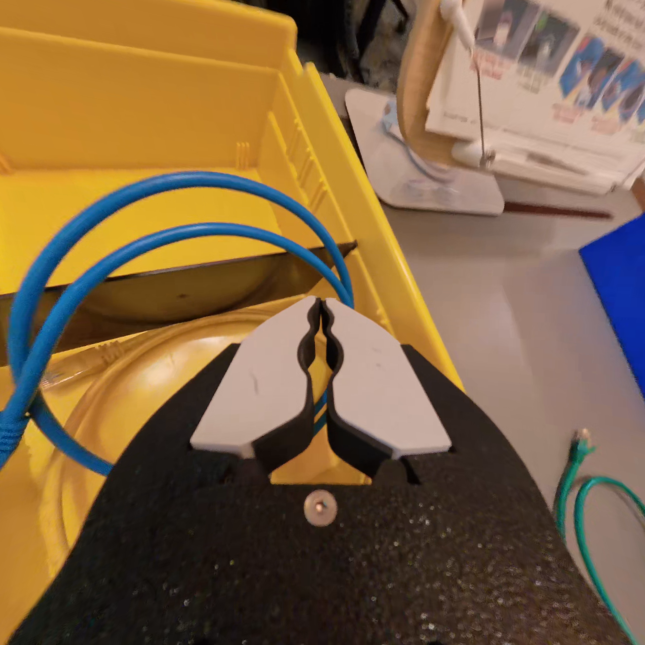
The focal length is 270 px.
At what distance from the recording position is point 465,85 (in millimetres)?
169

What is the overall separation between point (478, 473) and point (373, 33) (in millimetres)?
2145

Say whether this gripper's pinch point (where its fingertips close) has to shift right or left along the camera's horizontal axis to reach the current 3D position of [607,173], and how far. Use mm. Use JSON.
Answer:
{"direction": "right", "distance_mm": 277}

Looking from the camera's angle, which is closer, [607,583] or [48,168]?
[48,168]

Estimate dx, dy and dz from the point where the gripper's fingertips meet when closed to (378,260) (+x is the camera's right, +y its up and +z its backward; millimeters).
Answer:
(32, 25, -12)

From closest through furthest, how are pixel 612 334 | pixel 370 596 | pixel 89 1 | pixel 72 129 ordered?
pixel 370 596
pixel 89 1
pixel 72 129
pixel 612 334

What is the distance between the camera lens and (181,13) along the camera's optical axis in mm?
146

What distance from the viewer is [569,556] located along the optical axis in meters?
0.047

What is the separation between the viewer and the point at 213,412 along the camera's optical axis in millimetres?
71

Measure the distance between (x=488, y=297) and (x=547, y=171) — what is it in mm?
135

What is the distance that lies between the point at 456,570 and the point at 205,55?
0.834 ft

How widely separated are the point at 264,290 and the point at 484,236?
31.5 centimetres

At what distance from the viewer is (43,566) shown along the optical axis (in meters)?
0.131

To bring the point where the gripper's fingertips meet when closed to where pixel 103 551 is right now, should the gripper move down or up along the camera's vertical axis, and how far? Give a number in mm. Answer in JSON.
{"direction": "down", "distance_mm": 50}

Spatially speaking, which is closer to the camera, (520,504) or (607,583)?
(520,504)

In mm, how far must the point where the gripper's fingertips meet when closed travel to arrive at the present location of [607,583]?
394

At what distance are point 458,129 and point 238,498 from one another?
0.784 feet

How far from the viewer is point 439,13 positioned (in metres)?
0.146

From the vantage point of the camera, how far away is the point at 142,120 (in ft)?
0.601

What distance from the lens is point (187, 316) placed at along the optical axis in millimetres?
176

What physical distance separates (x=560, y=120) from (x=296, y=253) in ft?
0.809

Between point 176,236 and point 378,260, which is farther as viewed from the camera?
point 378,260

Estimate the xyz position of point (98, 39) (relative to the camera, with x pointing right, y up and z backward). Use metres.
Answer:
(-0.118, 0.149, -0.142)

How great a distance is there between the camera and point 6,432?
3.77 inches

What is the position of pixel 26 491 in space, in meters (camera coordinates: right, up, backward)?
(-0.149, -0.085, -0.136)

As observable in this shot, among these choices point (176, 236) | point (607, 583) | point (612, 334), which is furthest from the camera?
point (612, 334)

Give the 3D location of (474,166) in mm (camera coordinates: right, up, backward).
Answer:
(116, 119, -206)
